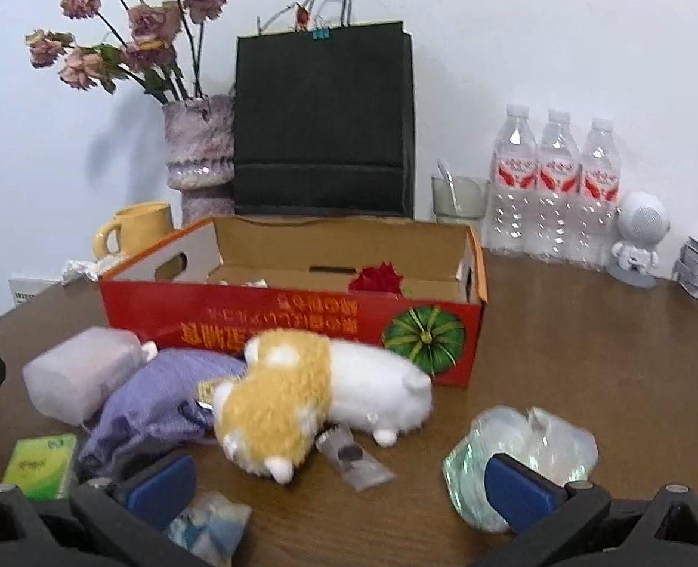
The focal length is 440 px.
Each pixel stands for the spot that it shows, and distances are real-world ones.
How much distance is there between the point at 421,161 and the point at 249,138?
0.262 m

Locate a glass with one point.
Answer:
(457, 202)

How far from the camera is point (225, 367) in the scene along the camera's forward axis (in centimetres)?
32.0

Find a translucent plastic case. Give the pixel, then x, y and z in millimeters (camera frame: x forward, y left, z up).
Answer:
[82, 372], at (269, 189, -57)

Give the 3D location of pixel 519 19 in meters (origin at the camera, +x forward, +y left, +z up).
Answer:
(0.541, -0.249, 0.401)

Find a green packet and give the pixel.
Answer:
(40,464)

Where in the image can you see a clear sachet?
(356, 461)

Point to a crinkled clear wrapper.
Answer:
(520, 458)

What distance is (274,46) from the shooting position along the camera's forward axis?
566 mm

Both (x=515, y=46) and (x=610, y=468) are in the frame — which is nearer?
(x=610, y=468)

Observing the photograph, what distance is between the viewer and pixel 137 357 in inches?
12.60

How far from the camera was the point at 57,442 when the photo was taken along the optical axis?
0.745ft

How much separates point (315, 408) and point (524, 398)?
0.536 ft

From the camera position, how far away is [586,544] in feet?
0.218

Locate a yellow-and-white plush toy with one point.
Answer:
(305,396)

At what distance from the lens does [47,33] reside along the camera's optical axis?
53.6 centimetres

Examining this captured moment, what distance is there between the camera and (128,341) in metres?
0.316

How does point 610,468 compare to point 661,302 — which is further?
point 661,302

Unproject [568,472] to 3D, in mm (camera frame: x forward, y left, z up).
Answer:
(170, -101, -82)

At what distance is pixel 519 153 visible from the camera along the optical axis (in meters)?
0.572

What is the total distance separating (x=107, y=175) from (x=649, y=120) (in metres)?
1.035

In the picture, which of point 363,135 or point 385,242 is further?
point 363,135

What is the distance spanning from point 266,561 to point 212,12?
2.086 ft
